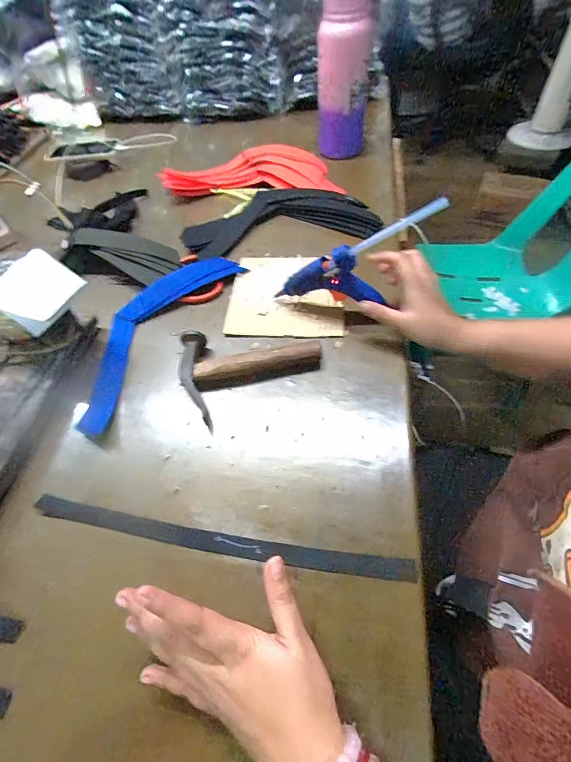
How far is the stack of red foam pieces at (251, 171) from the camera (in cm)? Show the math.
Endpoints: (158, 174), (327, 168)
Physical size ~ 33.0 cm
Size in the image = sqrt((327 - 158)**2 + (174 - 168)**2) = 169 px
Focal length ~ 350 px
Depth = focal length * physical size / size in the image = 350 * 33.0 / 169 = 68.3 cm
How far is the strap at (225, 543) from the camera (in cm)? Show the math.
Endpoints: (35, 508), (417, 576)
Physical size ~ 35.8 cm
Size in the image = sqrt((417 - 35)**2 + (576 - 508)**2) = 388 px
Depth = focal length * physical size / size in the image = 350 * 35.8 / 388 = 32.3 cm
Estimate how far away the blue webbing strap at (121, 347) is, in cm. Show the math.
Endpoints: (228, 259), (78, 430)
Physical size ~ 30.6 cm
Size in the image = sqrt((228 - 78)**2 + (430 - 259)**2) = 227 px
Depth = focal length * physical size / size in the image = 350 * 30.6 / 227 = 47.2 cm
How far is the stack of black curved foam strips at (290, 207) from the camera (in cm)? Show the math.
Endpoints: (182, 241), (378, 215)
Physical size ~ 33.2 cm
Size in the image = sqrt((378 - 182)**2 + (241 - 215)**2) = 198 px
Depth = focal length * physical size / size in the image = 350 * 33.2 / 198 = 58.7 cm
